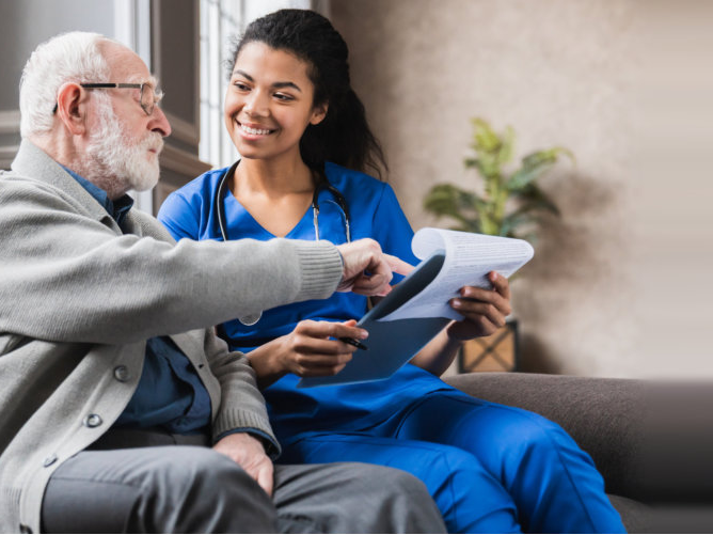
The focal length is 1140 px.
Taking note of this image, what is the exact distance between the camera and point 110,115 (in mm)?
1358

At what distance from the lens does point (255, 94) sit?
175 cm

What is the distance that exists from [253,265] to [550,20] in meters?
5.15

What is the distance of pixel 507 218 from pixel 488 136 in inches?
16.4

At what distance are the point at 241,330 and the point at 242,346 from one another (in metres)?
0.02

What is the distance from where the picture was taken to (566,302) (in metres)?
6.09

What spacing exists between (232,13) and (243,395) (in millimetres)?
3751

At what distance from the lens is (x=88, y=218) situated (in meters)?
1.23

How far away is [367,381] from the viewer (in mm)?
1626

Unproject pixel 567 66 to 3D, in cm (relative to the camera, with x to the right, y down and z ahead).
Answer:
(104, -102, 607)

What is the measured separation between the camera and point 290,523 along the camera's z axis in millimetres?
1206

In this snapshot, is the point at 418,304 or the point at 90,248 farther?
the point at 418,304

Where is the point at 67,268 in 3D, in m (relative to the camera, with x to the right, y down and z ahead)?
(-0.29, 0.00, 1.14)

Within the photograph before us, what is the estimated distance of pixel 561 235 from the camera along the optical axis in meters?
6.08

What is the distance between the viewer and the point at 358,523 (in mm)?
1165

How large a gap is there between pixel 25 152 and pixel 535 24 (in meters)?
5.03

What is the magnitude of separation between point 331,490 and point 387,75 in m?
5.13

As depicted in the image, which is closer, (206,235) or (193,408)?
(193,408)

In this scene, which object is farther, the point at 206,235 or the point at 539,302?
the point at 539,302

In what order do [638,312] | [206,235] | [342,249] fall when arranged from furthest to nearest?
[638,312]
[206,235]
[342,249]

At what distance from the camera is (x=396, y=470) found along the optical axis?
3.99 ft

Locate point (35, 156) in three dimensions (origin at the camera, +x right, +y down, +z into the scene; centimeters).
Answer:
(-38, -13, 133)

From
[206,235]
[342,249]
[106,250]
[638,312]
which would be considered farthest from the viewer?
[638,312]
